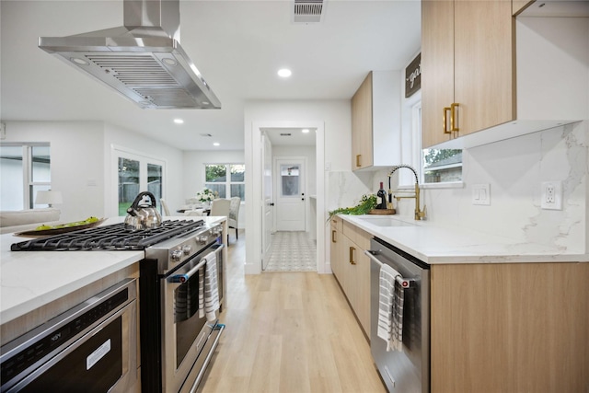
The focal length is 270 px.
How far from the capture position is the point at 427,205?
2191 millimetres

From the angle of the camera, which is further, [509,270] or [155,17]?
[155,17]

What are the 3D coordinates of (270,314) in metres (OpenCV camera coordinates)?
(-0.22, 1.07, 2.44)

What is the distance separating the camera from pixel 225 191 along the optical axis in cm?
847

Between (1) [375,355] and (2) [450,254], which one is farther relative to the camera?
(1) [375,355]

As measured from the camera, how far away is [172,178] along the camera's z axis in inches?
307

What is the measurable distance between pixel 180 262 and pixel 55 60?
9.33 ft

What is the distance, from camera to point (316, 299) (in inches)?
109

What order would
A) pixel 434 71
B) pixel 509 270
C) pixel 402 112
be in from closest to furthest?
pixel 509 270, pixel 434 71, pixel 402 112

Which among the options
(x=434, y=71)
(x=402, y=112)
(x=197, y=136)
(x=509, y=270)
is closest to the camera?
(x=509, y=270)

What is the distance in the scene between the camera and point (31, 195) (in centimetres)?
527

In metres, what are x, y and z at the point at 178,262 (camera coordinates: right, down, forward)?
(-0.54, 0.31, 1.25)

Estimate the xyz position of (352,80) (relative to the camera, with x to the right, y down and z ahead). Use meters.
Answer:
(0.66, -1.32, 3.05)

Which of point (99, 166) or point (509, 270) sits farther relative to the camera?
point (99, 166)

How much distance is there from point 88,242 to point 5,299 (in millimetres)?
577

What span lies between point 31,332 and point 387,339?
121 centimetres

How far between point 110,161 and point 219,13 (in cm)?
459

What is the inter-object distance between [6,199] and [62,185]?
3.72ft

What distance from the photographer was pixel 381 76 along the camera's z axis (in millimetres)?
2812

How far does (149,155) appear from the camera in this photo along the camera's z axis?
662 centimetres

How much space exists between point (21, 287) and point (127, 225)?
2.98 feet

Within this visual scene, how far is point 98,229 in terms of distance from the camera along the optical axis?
154cm

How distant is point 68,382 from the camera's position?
0.73 m
